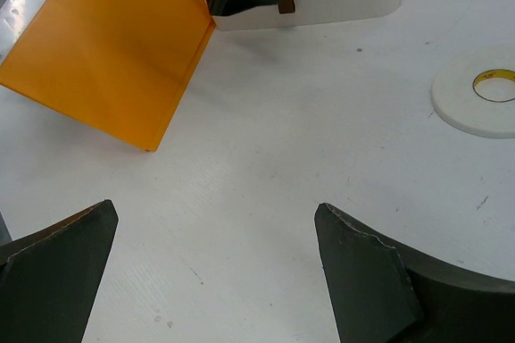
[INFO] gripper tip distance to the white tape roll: 303 mm
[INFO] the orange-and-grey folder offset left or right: Left: 169 mm
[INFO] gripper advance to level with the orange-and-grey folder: 351 mm
